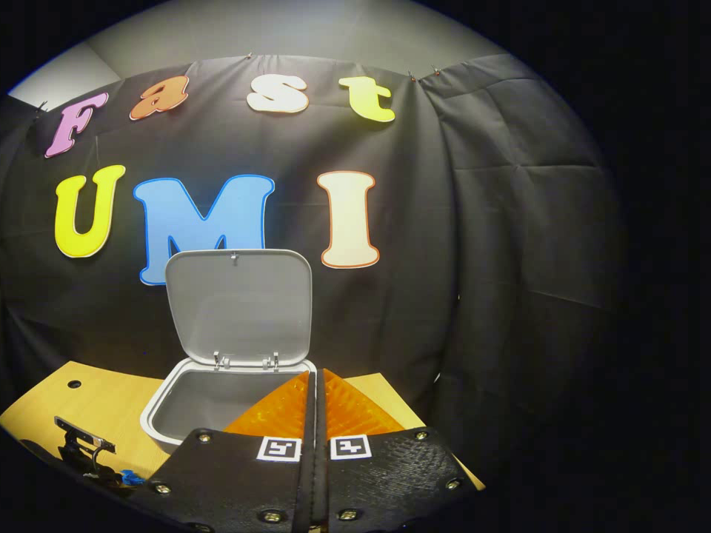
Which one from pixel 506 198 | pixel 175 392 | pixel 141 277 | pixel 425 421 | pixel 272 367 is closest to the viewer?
pixel 175 392

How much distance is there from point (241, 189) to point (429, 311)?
0.698 metres

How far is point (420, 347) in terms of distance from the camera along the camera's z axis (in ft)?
2.523

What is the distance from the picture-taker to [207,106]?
425 mm

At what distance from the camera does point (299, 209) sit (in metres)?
0.583

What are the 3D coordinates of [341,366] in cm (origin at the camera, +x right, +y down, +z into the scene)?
(-3.6, 36.0, 69.1)

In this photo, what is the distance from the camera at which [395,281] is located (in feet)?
2.363

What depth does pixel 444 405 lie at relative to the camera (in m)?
0.724

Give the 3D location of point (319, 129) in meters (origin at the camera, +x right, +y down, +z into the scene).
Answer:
(-0.087, -0.459, 0.586)

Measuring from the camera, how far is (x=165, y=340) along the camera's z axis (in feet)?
1.459

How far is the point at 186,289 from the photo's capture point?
10.00 inches

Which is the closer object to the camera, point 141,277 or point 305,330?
point 305,330

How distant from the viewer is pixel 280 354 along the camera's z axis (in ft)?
1.068

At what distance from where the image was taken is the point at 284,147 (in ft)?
1.797

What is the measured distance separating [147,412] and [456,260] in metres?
0.885

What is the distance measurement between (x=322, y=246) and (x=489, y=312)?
22.39 inches

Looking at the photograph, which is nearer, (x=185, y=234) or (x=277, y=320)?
(x=277, y=320)

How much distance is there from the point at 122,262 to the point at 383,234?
2.414 feet

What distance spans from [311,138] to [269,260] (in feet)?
1.660

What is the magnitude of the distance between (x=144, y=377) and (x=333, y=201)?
0.818 m

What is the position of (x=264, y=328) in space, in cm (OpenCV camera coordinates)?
(-12.7, 10.0, 30.6)

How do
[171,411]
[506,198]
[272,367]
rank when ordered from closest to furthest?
1. [171,411]
2. [272,367]
3. [506,198]

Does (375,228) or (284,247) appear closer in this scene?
(284,247)
